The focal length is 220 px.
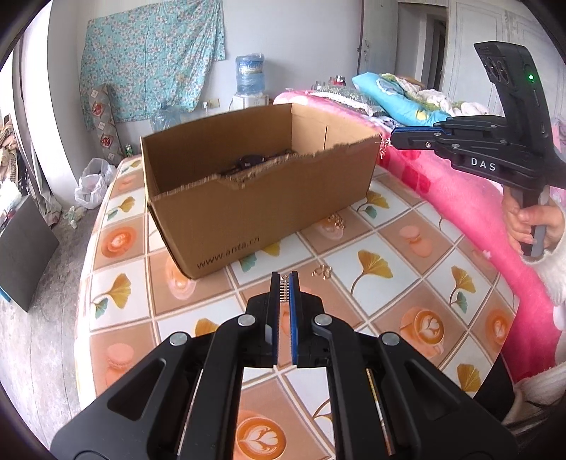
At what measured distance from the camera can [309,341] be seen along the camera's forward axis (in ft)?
0.242

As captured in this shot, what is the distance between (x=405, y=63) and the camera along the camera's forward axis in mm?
2181

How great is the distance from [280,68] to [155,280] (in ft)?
7.338

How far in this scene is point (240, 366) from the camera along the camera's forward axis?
63 mm

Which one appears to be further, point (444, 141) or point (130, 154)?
point (130, 154)

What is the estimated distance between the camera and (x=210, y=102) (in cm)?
172.4

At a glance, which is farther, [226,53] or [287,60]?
[287,60]

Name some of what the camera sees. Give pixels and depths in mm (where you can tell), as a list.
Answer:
- small dangling earring (384,146)
- patterned tablecloth (407,247): 270 mm
- open cardboard box (247,212): 216 mm
- pink floral blanket (460,205): 332 mm

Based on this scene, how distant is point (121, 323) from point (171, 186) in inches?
10.22

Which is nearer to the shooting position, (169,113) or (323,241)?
(323,241)

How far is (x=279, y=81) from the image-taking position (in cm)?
184.5

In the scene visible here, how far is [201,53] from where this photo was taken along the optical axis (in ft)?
4.468

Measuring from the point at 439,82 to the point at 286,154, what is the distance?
12.153 ft

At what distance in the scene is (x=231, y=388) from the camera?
0.162ft

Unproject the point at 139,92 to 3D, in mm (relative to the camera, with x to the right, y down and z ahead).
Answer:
(-1248, -1152, 1305)

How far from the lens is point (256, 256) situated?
263 mm

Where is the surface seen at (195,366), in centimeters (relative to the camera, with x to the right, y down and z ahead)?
(-3.4, 5.4, 6.5)

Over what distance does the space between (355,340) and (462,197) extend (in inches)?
17.44
